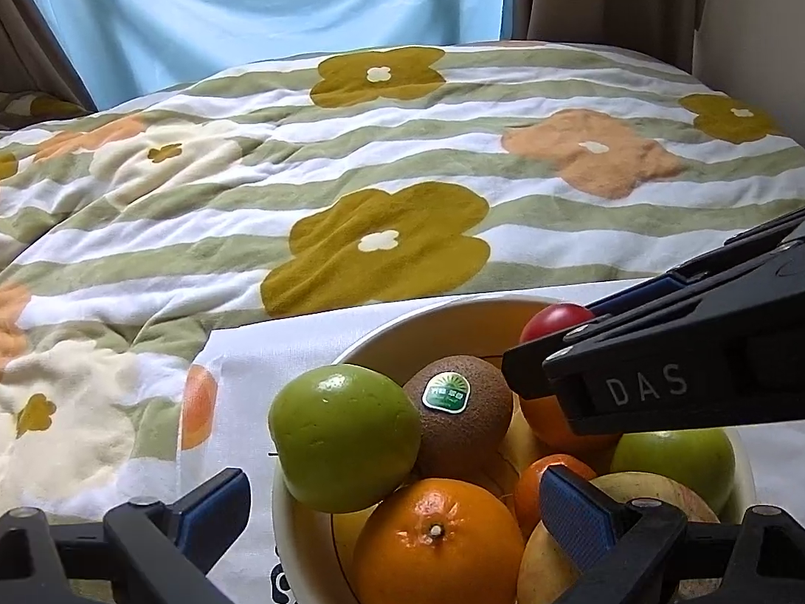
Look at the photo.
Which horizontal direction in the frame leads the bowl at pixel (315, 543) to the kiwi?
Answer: right
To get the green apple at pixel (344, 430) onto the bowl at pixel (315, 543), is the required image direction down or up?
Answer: down
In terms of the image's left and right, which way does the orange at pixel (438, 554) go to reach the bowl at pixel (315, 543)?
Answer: left
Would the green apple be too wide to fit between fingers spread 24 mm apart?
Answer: yes
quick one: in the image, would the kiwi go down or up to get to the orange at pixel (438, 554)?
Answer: down
